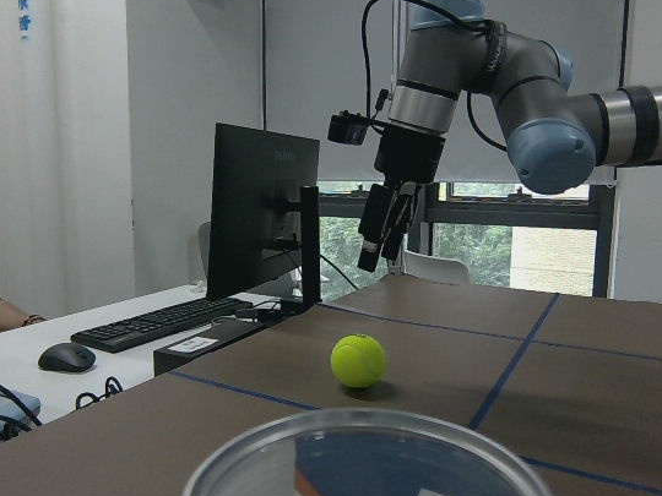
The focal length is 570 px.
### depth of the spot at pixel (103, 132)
2.322 m

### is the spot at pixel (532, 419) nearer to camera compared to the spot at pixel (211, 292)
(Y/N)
Y

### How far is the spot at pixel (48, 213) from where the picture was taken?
2.436 m

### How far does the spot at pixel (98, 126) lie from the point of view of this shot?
2.331 m

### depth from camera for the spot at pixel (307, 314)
1.063 m

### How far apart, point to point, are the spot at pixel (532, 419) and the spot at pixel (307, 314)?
0.509 m

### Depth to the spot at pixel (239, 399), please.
0.679 m

